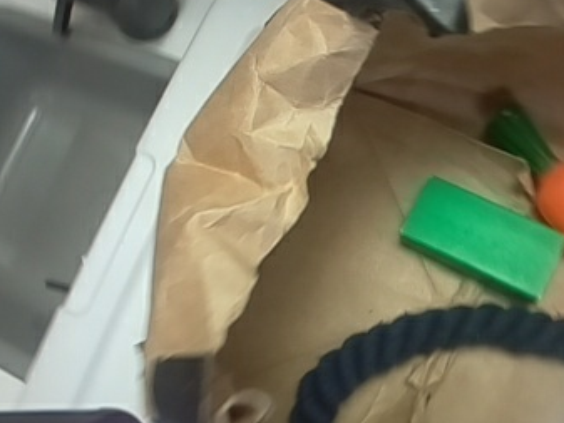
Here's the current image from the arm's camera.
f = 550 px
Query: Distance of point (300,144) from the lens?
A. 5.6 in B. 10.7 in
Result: A
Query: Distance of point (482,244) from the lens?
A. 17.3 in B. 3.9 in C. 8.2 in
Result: C
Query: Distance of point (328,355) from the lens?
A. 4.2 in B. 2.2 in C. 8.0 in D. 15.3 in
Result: C
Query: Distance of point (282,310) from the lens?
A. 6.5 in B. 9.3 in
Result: B
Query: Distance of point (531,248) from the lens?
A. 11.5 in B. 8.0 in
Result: B
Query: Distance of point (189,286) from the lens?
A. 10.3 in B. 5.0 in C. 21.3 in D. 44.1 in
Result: B
